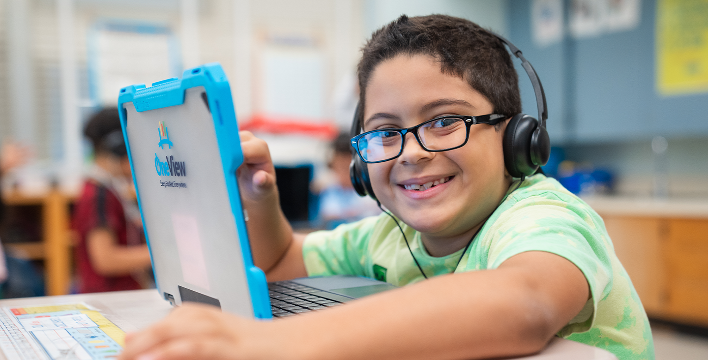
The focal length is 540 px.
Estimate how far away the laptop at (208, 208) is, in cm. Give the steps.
Opposite edges: (124, 86), (298, 314)
Physical span ≈ 27.6 cm
Span in pixels = √((298 − 124)² + (314 − 86)²) = 287 px
Distance = focal length × physical span / span in pixels = 540 × 27.6 / 287 = 51.9 cm
